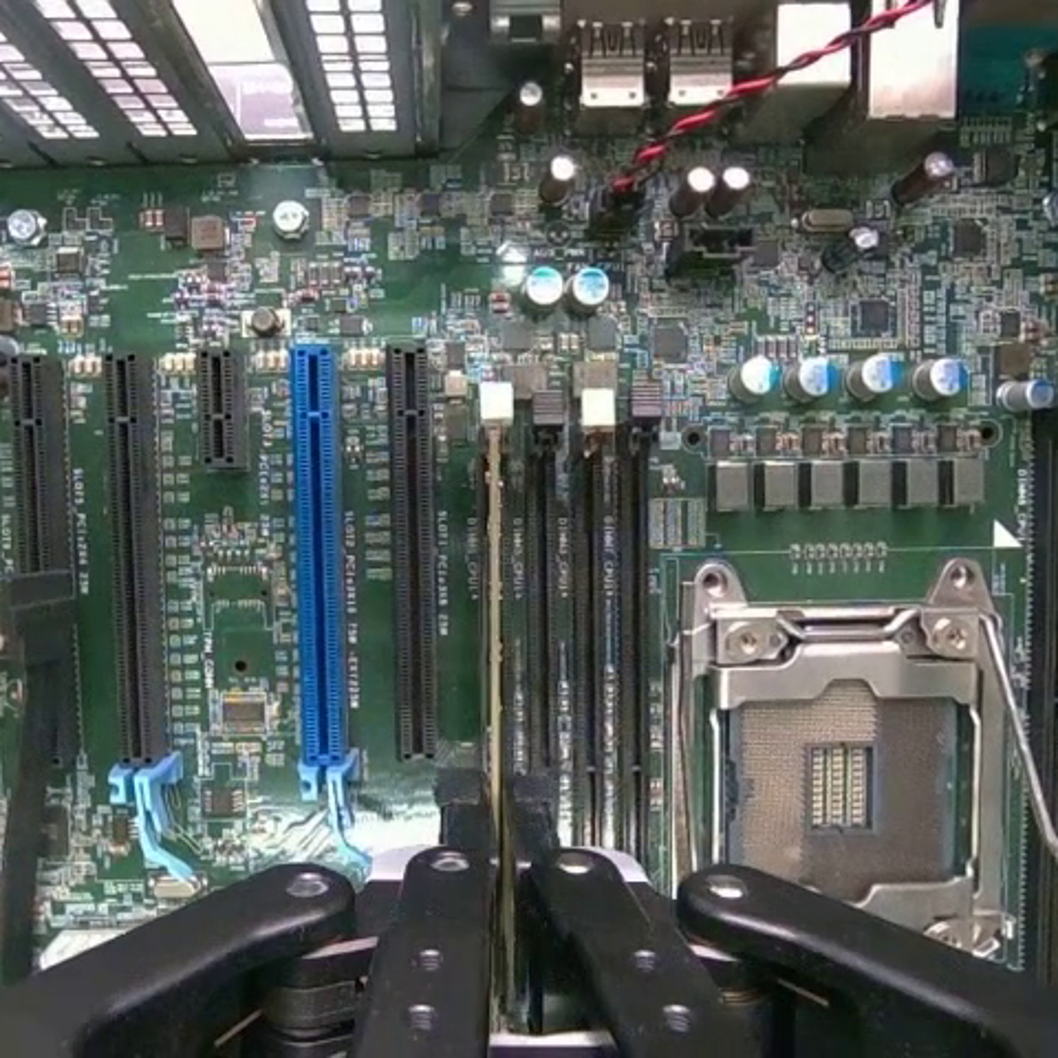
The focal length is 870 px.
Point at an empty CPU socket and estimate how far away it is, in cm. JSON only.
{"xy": [840, 752], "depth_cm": 19.6}
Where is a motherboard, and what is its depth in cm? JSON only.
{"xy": [247, 289], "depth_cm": 19.3}
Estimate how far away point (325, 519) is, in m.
0.188
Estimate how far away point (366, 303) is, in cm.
19.3
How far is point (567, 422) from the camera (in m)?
0.190
